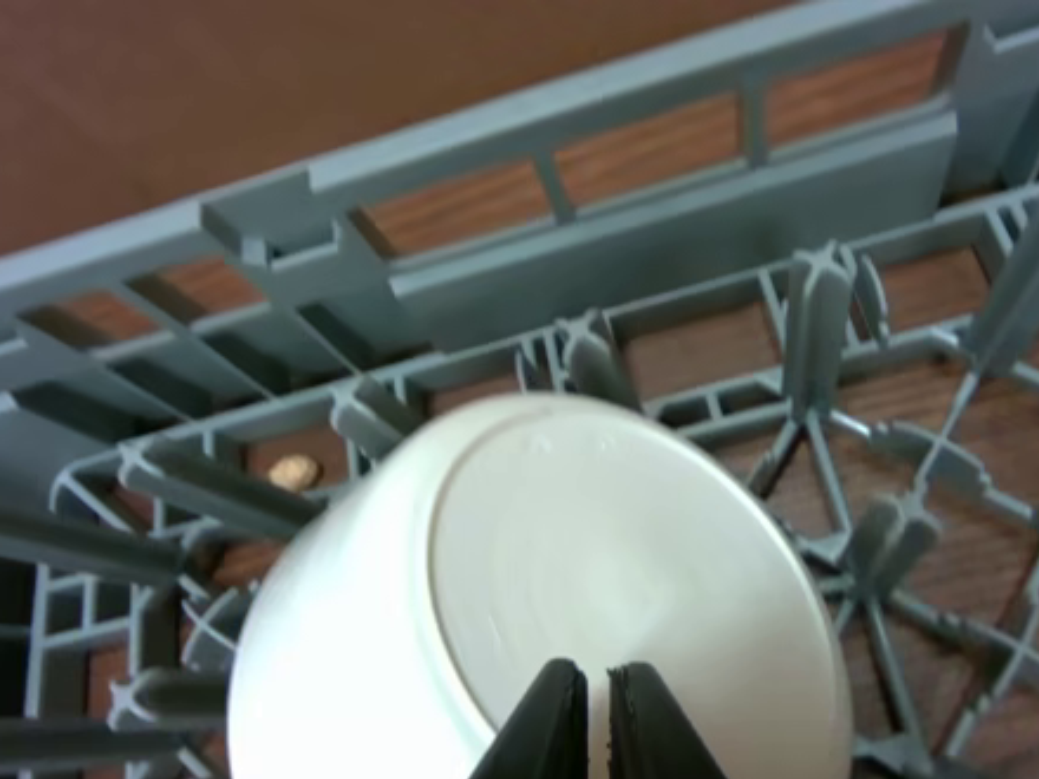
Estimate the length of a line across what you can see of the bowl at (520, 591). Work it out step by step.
True span ≈ 10.3 cm
Opposite edges: (249, 620), (827, 620)
Span in the image = 827 - 249 = 578 px
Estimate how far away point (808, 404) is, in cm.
21.6
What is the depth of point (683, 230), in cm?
21.4
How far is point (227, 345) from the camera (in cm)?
23.2
